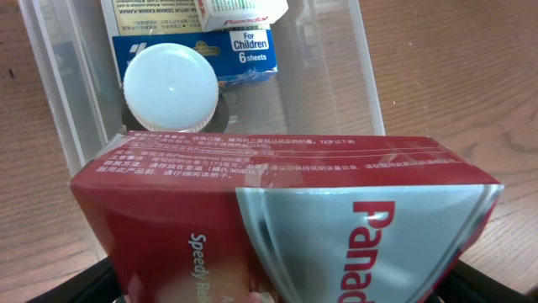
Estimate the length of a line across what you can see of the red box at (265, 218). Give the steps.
Real size ≈ 8.0 cm
Endpoints: (86, 216), (484, 222)
Size in pixels = √((484 - 86)² + (222 - 216)²) = 398 px
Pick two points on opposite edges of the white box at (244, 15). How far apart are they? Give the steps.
Real size ≈ 5.1 cm
Endpoints: (198, 15), (282, 15)
Size in pixels = 282 - 198 = 84 px
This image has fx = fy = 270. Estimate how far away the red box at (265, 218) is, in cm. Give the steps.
Depth = focal length · real size / size in pixels = 270 · 8.0 / 398 = 5.4 cm
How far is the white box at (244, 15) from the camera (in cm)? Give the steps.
Depth = focal length · real size / size in pixels = 270 · 5.1 / 84 = 16.4 cm
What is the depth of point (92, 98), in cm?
17.8
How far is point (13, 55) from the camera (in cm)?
16.5
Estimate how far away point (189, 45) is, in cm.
16.5
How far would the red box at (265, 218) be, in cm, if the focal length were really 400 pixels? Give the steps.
Depth = focal length · real size / size in pixels = 400 · 8.0 / 398 = 8.0 cm
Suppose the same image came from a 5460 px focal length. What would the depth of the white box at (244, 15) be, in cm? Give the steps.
Depth = focal length · real size / size in pixels = 5460 · 5.1 / 84 = 331.5 cm
